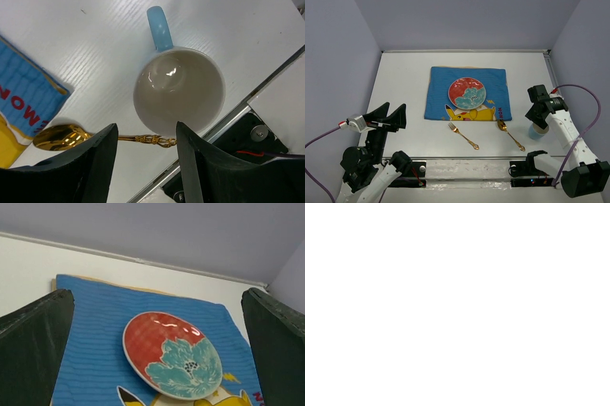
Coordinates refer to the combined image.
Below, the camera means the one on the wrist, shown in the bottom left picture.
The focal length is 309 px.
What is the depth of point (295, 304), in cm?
107.3
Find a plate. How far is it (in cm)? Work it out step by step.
Position in the image: (171, 354)
Edge pixels: (129, 320), (214, 390)
Span in the image = √((214 − 129)² + (390 − 320)²) = 110 px
Actual span ≈ 21.3 cm
Distance from the camera = focal length × actual span ÷ span in the image = 309 × 21.3 ÷ 110 = 59.8 cm
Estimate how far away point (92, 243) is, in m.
0.84
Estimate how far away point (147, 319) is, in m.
0.67
